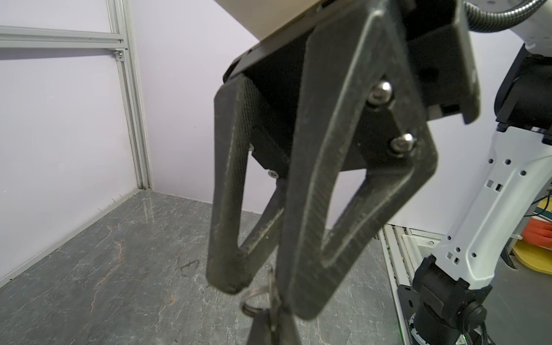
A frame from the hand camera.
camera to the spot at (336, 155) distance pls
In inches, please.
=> 2.8 in
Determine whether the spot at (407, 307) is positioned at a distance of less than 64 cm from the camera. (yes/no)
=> Yes
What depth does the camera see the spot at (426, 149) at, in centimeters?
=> 9.7 cm
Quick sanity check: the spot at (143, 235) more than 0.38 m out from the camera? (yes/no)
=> Yes
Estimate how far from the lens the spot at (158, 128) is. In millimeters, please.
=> 754 mm
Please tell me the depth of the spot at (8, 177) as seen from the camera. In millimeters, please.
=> 470 mm
